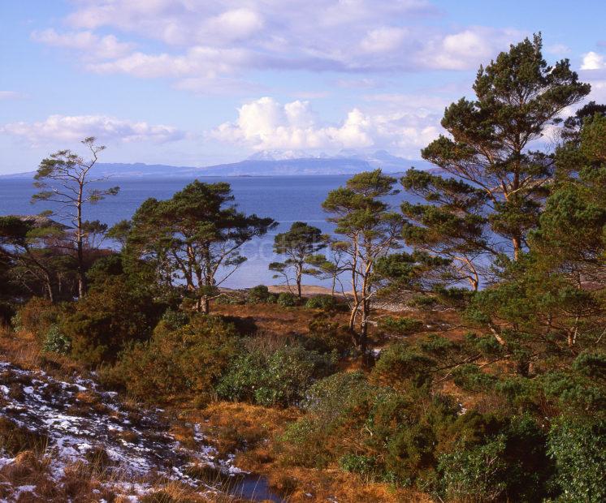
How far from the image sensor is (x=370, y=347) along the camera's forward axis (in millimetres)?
25438

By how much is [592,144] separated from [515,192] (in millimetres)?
4620

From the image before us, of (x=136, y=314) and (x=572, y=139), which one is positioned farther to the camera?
(x=136, y=314)

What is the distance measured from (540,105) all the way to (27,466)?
15.4 m

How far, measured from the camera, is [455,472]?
9117mm

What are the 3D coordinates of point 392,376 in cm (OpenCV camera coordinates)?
(230, 321, 1328)

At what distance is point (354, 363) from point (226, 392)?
22.5 feet

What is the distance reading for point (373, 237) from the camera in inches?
866

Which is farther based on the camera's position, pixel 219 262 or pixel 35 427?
pixel 219 262

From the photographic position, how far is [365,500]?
9.62m

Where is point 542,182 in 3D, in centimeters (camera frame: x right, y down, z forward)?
(747, -217, 1620)

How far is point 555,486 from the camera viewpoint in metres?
8.77

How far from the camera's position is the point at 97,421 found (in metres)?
11.6

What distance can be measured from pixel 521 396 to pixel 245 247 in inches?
2776

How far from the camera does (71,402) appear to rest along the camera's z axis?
41.3 feet

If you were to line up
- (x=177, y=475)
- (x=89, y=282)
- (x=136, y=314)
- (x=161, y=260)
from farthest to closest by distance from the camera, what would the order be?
(x=89, y=282)
(x=161, y=260)
(x=136, y=314)
(x=177, y=475)

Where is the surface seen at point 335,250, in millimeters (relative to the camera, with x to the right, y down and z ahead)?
(1679, -64, 27156)

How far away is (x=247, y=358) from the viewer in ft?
55.7

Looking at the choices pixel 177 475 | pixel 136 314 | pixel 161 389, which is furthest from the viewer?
pixel 136 314

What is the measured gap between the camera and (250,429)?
44.5 feet

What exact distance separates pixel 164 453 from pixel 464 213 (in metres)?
11.3

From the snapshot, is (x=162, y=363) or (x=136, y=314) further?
(x=136, y=314)

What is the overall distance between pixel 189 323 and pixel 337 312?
14570 millimetres
